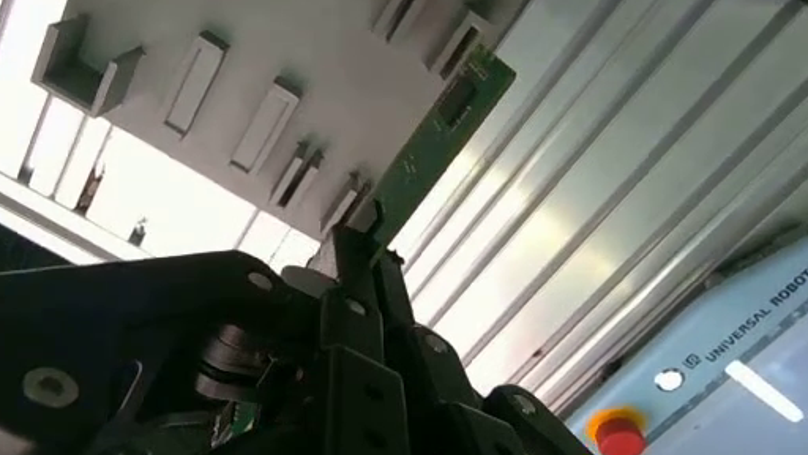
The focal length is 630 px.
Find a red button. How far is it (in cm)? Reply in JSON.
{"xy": [620, 438], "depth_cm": 40.5}
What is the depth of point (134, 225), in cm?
41.3
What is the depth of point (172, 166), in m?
0.389
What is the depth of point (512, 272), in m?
0.409
